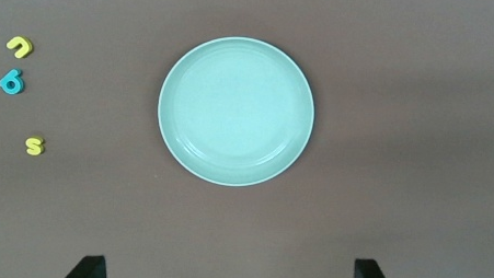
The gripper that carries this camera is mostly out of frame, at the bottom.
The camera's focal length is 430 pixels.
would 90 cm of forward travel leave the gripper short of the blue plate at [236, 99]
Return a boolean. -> False
